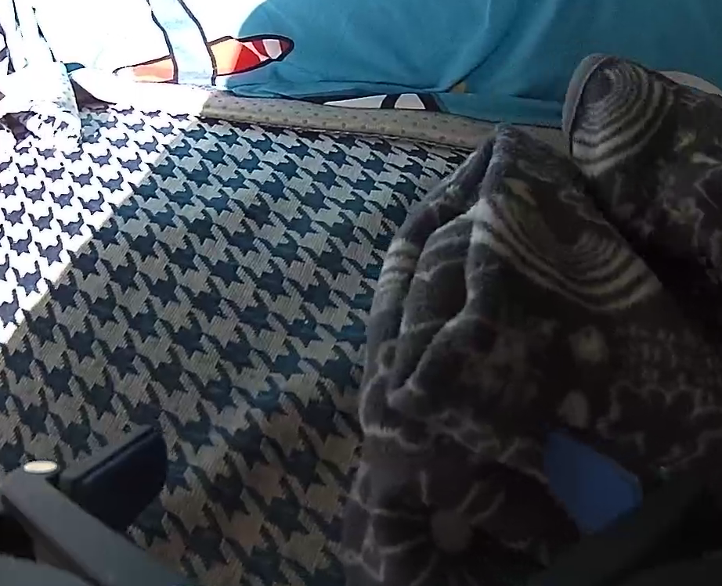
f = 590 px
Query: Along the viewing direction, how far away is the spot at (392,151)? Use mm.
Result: Its depth is about 363 mm.
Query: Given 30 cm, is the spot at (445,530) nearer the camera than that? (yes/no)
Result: Yes.
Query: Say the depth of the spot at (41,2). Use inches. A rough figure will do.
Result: 16 in or so.
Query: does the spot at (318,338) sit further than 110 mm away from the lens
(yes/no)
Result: Yes.
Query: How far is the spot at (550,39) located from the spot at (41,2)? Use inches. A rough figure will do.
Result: Somewhere around 16 in.
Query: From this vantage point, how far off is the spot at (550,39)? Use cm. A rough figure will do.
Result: 35 cm from the camera.
